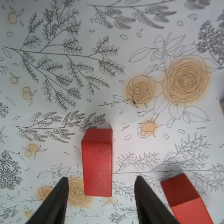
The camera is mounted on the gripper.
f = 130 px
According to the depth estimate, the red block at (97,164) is 11.8 cm from the camera.
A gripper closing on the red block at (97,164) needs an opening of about 2.8 cm.
